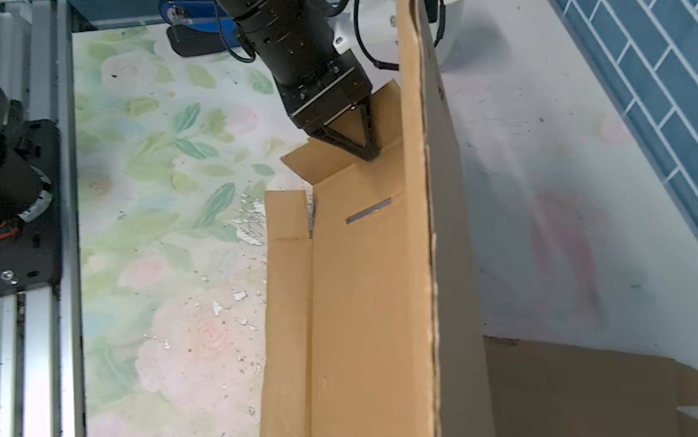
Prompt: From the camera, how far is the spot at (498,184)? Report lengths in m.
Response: 0.524

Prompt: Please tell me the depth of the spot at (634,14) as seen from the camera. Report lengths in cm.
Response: 58.2

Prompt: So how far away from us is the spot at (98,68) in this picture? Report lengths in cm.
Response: 62.6

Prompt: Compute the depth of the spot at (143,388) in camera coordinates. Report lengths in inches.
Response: 16.2

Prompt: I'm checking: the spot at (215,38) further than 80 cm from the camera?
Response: No.

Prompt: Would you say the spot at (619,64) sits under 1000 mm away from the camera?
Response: Yes.

